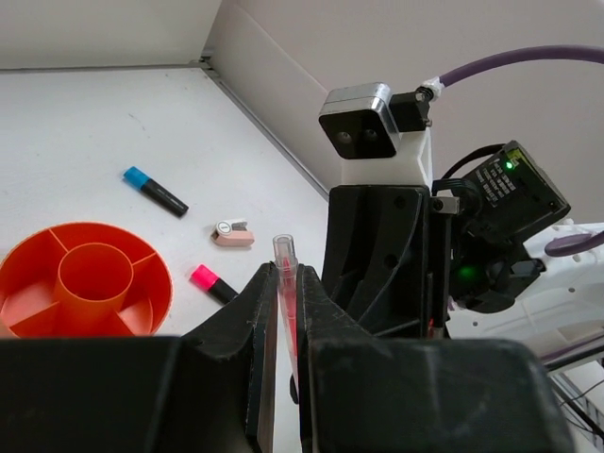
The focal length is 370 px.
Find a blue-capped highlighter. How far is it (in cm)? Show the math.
Location: (153, 189)
Opposite edges: (125, 170), (185, 214)
Size in the image = √((185 - 125)² + (214 - 170)²) = 74 px
True size ≈ 10.8 cm
Distance = focal length · true size / size in the image = 370 · 10.8 / 74 = 54.0 cm
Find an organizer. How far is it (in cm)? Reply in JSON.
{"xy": [28, 322], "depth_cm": 31.0}
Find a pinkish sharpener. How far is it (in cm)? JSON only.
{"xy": [231, 233], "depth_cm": 57.5}
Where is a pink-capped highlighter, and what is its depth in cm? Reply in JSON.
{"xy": [212, 284], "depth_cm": 51.5}
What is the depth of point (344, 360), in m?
0.03
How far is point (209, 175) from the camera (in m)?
0.66
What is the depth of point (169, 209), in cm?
56.6
